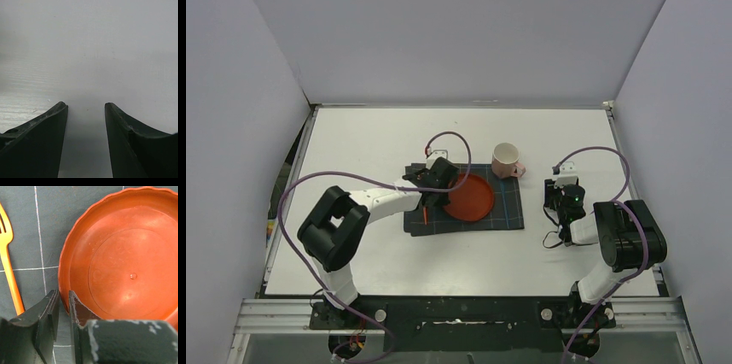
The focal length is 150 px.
Input: Along the direction of approach, how far does the red plate at (126, 260) lie ahead of the tips?
1. 0.4 in
2. 0.2 in
3. 0.6 in
4. 1.1 in
Output: 4
Input: The red plate at (126, 260) sideways from the fingers: how far?
1. left: 2.6 in
2. right: 2.6 in
Output: 2
